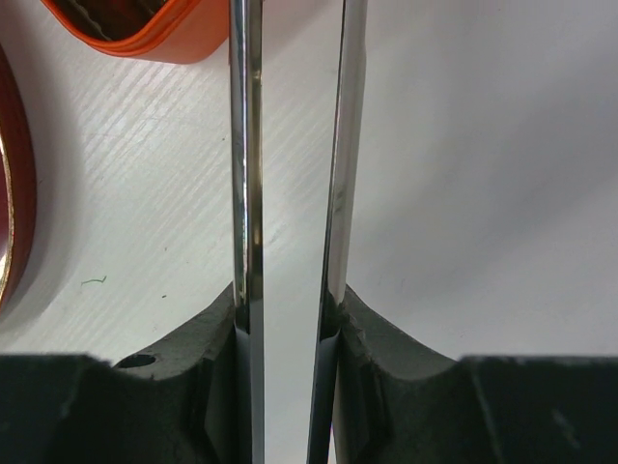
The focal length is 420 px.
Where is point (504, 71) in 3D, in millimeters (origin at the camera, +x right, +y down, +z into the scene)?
(78, -65, 170)

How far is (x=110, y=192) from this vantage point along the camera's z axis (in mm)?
206

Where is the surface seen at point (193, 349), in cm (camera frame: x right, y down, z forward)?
(-2.2, 2.3, 8.0)

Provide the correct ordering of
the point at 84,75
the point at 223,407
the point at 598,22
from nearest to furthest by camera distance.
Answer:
the point at 223,407 → the point at 598,22 → the point at 84,75

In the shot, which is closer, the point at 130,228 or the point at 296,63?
the point at 296,63

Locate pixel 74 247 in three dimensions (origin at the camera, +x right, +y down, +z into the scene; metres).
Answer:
(-0.126, 0.009, 0.218)

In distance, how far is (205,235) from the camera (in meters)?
0.208

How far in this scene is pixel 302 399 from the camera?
0.235 m

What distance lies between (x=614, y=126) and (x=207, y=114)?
0.171 meters

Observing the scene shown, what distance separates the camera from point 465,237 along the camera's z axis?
0.194m

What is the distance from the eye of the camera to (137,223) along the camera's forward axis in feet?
0.688

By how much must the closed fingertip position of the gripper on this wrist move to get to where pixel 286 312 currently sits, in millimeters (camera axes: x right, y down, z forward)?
(-4, 25, 68)

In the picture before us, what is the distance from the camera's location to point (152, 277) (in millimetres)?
219

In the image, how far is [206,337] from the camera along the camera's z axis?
86mm

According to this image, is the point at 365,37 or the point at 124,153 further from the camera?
the point at 124,153

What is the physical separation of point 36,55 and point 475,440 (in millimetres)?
230

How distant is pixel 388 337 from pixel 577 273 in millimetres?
150

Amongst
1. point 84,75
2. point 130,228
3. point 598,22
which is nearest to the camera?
point 598,22

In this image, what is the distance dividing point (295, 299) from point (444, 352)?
8.0cm

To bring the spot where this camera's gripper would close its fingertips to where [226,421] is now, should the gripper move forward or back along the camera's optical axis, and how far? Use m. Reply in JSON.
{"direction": "back", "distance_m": 0.070}

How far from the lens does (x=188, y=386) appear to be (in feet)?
0.170

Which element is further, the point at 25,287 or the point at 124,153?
the point at 25,287

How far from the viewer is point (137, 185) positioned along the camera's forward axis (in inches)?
7.99

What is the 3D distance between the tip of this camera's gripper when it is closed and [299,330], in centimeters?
7.9

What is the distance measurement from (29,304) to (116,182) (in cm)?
9.9

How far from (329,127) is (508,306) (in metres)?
0.121

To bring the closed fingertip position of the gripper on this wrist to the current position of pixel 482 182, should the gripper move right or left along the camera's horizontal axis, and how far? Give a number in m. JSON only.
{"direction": "right", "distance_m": 0.083}
